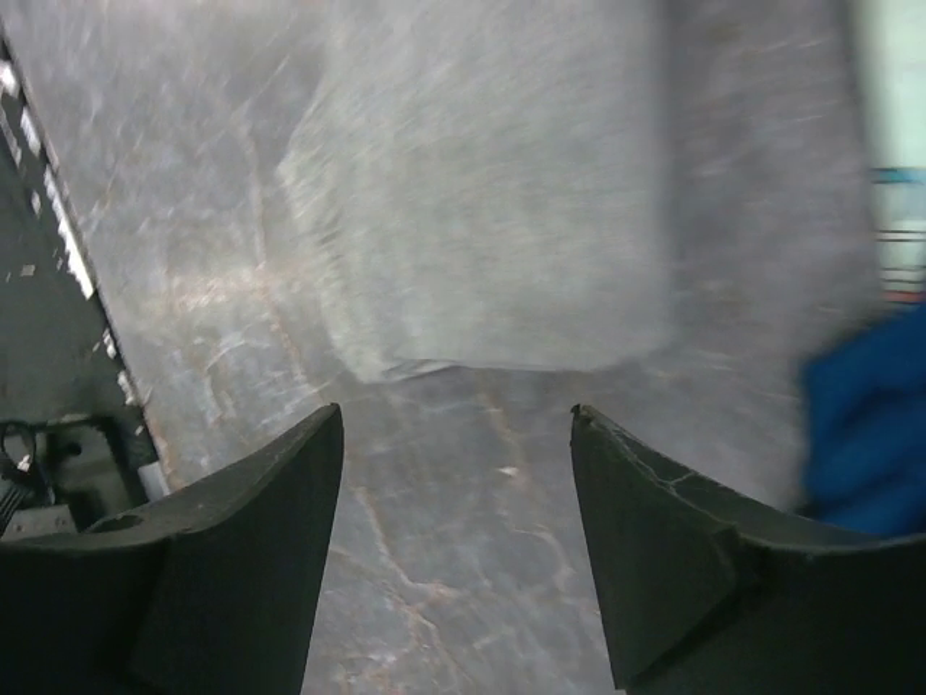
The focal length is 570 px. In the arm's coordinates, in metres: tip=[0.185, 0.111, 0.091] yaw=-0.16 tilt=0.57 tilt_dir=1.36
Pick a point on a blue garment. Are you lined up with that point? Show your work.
Blue garment: at (865, 390)
Spot straight below the gripper: (450, 323)
Error right in the image ≈ 0.173 m
Error up in the image ≈ -0.027 m
Image right, in the arm's axes = (cos(yaw), sin(yaw)) = (cos(-0.16), sin(-0.16)) = (0.987, -0.159)
Image up, in the arm's axes = (-sin(yaw), cos(yaw)) = (0.159, 0.987)
Move = error right × image right + error up × image up = 0.173 × (0.987, -0.159) + (-0.027) × (0.159, 0.987) = (0.166, -0.054) m
Goal = tip + move = (0.185, 0.111) + (0.166, -0.054) = (0.351, 0.057) m
Length of the move = √(0.166² + (-0.054)²) = 0.175 m
Lined up (within 0.02 m)? 0.175 ≥ 0.02, so no
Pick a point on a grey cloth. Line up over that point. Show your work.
Grey cloth: at (473, 173)
Spot straight below the gripper: (450, 323)
Error right in the image ≈ 0.008 m
Error up in the image ≈ 0.060 m
Image right, in the arm's axes = (cos(yaw), sin(yaw)) = (cos(-0.16), sin(-0.16)) = (0.987, -0.159)
Image up, in the arm's axes = (-sin(yaw), cos(yaw)) = (0.159, 0.987)
Move = error right × image right + error up × image up = 0.008 × (0.987, -0.159) + 0.060 × (0.159, 0.987) = (0.017, 0.058) m
Goal = tip + move = (0.185, 0.111) + (0.017, 0.058) = (0.202, 0.169) m
Length of the move = √(0.017² + 0.058²) = 0.060 m
Lined up to begin with (within 0.02 m)? 0.060 ≥ 0.02, so no
